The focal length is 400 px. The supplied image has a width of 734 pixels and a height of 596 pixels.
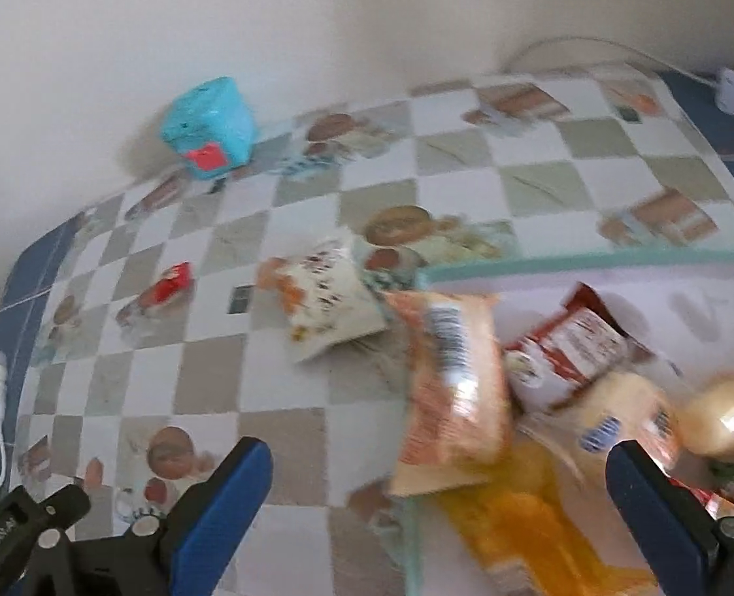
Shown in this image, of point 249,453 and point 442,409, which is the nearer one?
point 249,453

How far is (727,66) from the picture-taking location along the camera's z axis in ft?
0.974

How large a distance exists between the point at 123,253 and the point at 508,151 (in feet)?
1.418

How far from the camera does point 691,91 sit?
0.309 metres

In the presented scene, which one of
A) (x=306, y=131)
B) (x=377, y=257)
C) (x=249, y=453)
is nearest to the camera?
(x=249, y=453)

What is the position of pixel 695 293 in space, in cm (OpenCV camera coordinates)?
(21.7, -0.7, 20.2)

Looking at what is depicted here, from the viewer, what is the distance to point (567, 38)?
0.338 meters

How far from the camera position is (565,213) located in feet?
0.874

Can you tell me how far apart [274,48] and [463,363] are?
392 mm

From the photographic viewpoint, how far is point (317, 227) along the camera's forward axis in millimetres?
329

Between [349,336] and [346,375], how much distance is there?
0.025m

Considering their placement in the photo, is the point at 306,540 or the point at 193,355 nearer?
the point at 306,540

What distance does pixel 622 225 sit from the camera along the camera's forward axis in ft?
0.811

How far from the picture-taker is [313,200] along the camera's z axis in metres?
0.350

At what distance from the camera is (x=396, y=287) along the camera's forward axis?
0.276 meters

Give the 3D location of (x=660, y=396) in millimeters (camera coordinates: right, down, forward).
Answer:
(132, 44, 143)

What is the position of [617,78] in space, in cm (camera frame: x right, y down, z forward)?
(25.8, -24.8, 32.7)

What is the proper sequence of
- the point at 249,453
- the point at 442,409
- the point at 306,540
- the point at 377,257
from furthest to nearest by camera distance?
the point at 377,257, the point at 306,540, the point at 442,409, the point at 249,453

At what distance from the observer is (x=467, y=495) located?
171 millimetres

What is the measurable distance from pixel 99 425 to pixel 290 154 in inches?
12.93

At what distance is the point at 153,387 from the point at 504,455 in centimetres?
27.7

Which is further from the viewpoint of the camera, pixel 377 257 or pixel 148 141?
pixel 148 141

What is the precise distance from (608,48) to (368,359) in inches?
17.02
